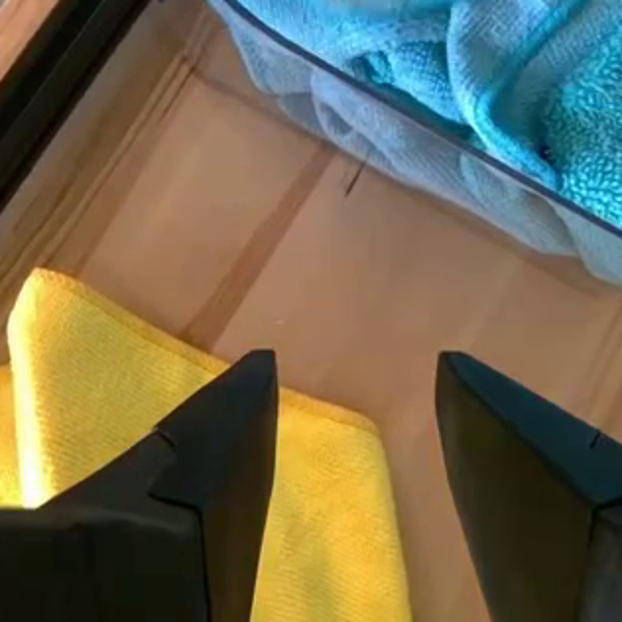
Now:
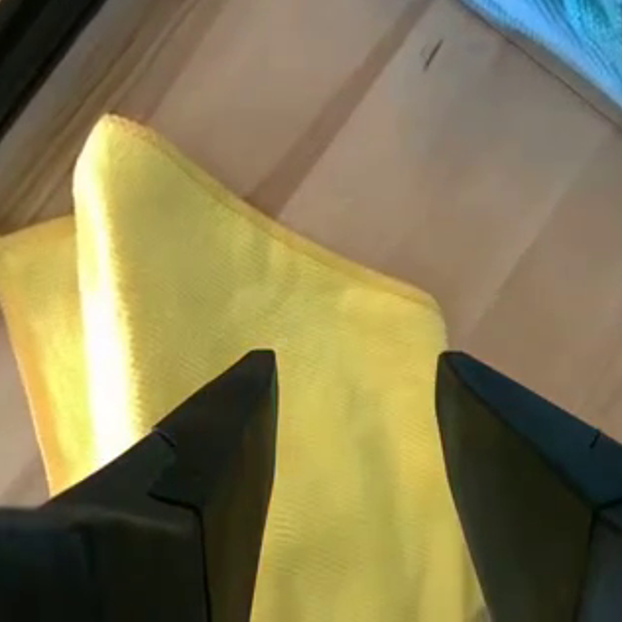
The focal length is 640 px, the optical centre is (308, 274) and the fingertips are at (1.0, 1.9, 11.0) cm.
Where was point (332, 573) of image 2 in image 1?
out of view
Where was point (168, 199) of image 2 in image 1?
[96, 346]
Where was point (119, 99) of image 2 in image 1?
[49, 255]
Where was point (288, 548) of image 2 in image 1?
out of view
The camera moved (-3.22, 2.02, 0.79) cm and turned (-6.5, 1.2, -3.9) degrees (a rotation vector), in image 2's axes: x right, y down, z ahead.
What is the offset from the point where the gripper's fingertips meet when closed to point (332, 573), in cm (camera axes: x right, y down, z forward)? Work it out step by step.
Match in image 1: out of view, so can't triangulate
Depth ≈ 21.6 cm
Right of the camera = (x − centre x) × depth / focal length = (332 − 308) × 21.6 / 640 = 0.8 cm
Down from the camera = (y − centre y) × depth / focal length = (573 − 274) × 21.6 / 640 = 10.1 cm
From the fingertips = (right, down, depth) − fingertips = (0.8, 10.1, 21.6) − (1.0, 1.9, 11.0) = (-0.2, 8.2, 10.6) cm
If I closed now, would that point be between the fingertips? no
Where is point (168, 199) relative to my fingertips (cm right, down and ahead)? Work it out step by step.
Match in image 1: (96, 346)
Lens distortion: small
Corrected for the turn = (96, 346) rotated by (6.5, -1.2, 3.9) degrees = (80, 258)
Shift in x = 80 − 168 = -88 px
Pixels from centre = 80 − 308 = -228 px
Depth = (focal length × move right − pixels from centre × move ahead) / shift = (640 × (-3.22) − (-228) × 0.79) / (-88) = (-2060.8 − (-180.12)) / (-88) = -1880.68 / (-88) = 21.4 cm
Right of the camera = (x − centre x) × depth / focal length = (168 − 308) × 21.4 / 640 = -4.7 cm
Down from the camera = (y − centre y) × depth / focal length = (199 − 274) × 21.4 / 640 = -2.5 cm
From the fingertips = (right, down, depth) − fingertips = (-4.7, -2.5, 21.4) − (1.0, 1.9, 11.0) = (-5.7, -4.4, 10.4) cm
If I closed now, would that point be between the fingertips? no
